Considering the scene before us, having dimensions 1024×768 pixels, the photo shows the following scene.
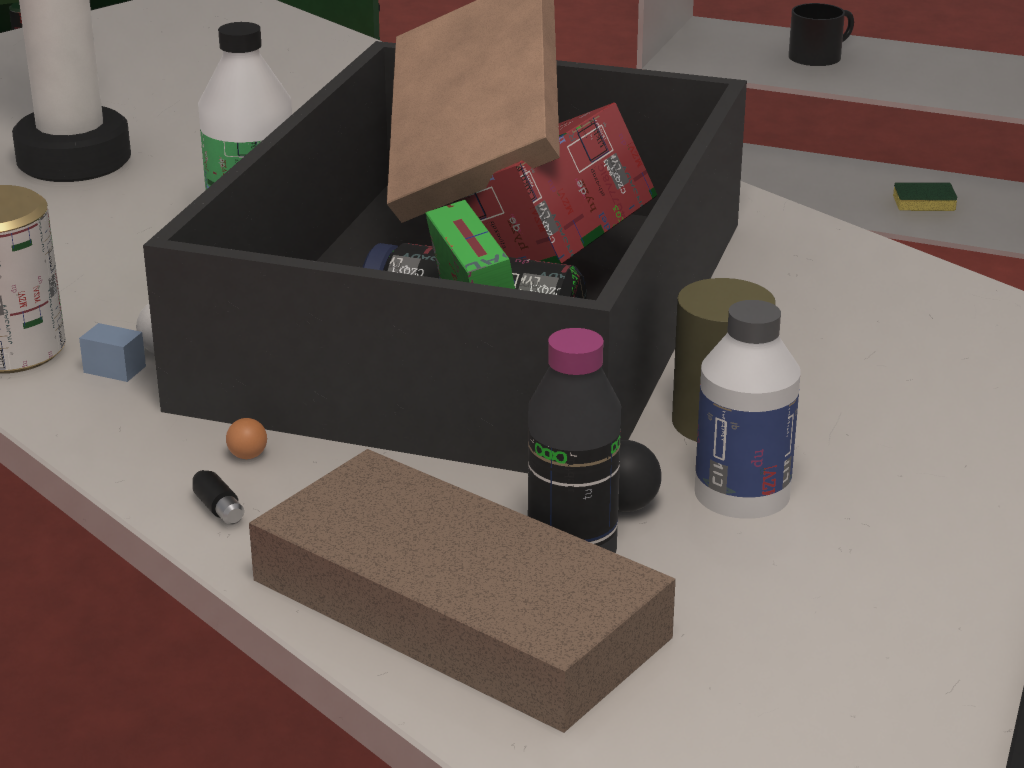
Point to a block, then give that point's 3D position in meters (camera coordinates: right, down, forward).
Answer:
(112, 352), at (-0.267, -0.021, 1.260)

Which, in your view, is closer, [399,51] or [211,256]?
[211,256]

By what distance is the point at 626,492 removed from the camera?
1.10m

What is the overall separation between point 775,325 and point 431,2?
117.64 inches

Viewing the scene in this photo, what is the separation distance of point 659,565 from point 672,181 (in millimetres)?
300

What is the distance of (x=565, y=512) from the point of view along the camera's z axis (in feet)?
3.46

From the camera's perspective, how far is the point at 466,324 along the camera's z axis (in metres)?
1.13

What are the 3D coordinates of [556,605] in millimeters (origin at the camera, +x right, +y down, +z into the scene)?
(23, 115, 978)

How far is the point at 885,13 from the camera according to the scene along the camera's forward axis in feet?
12.74

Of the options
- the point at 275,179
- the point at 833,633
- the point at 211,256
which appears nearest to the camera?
the point at 833,633

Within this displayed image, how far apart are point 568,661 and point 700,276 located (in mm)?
487

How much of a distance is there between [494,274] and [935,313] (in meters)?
0.37

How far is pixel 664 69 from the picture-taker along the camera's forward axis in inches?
116.25

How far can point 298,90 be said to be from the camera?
1747 mm

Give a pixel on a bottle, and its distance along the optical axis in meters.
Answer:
[575, 441], 1.031 meters

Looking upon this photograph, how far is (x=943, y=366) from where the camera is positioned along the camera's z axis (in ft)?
4.21

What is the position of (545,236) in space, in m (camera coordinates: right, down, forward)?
(0.023, -0.100, 1.278)

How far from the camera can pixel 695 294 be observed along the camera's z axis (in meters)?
1.18

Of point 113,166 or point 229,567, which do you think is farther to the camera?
point 113,166
